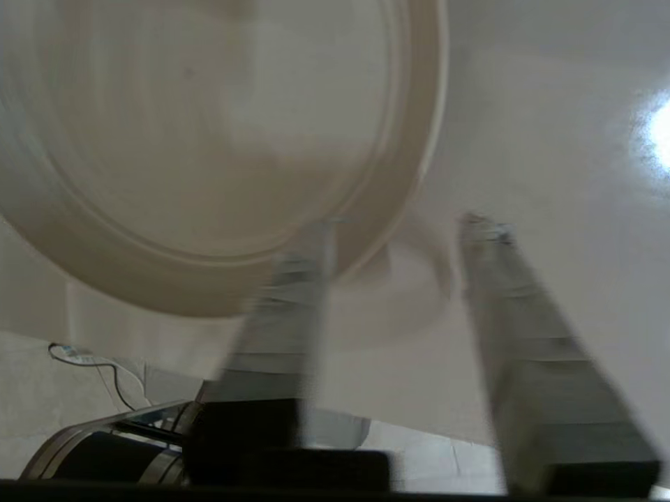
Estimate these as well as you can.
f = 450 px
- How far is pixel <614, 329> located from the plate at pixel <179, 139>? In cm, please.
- Around 20.3 centimeters.
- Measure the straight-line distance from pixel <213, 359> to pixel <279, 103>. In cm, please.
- Around 12.9 centimeters.
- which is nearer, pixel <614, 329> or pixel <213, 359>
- Pixel <614, 329>.
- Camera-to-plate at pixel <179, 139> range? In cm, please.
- Around 19.3 centimeters.
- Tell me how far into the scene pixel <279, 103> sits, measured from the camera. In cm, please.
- Around 17.9 centimeters.
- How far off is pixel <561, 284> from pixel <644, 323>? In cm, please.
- Around 4.0 centimeters.
